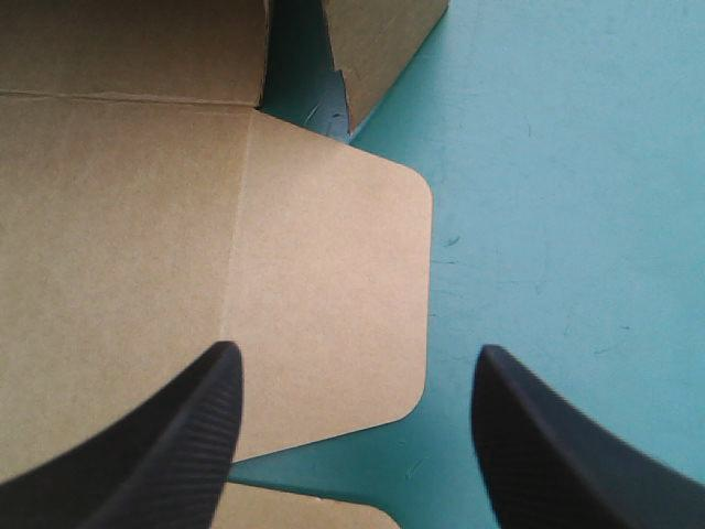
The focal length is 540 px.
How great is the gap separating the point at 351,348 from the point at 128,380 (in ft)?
0.34

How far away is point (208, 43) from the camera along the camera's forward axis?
0.30 meters

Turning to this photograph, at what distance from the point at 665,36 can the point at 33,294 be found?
35.1 cm

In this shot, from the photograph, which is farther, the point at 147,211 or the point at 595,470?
the point at 147,211

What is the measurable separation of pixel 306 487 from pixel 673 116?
25.8cm

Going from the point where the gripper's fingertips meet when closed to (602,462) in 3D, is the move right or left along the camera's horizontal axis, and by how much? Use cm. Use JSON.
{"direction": "right", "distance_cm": 3.3}

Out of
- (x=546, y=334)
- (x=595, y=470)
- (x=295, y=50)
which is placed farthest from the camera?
(x=295, y=50)

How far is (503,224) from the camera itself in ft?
0.89

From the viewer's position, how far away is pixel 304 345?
25.8 cm

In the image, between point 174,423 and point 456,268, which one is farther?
point 456,268

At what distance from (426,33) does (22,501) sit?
0.917 ft

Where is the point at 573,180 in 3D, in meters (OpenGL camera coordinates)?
(0.112, 0.030, -0.276)

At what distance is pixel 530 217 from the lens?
0.891ft

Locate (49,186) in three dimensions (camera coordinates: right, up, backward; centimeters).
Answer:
(-15.4, 2.7, -28.1)

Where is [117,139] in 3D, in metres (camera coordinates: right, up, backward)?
(-0.122, 0.052, -0.287)

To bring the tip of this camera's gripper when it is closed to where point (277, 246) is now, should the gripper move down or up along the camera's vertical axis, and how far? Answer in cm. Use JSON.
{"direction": "up", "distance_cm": 2.8}

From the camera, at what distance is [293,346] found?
0.846 ft

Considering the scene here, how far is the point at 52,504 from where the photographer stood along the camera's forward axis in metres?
0.06

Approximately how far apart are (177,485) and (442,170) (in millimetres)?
221

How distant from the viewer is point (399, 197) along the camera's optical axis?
0.904ft

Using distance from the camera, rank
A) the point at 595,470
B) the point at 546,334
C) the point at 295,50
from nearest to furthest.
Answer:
the point at 595,470
the point at 546,334
the point at 295,50

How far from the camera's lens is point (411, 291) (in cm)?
26.3

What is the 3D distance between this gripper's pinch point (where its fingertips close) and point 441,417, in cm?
14.1

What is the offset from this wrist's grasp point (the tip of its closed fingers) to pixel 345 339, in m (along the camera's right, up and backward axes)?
(-0.004, -0.016, -0.136)

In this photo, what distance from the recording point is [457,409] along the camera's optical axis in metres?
0.25

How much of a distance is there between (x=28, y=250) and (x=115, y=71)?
10.5cm
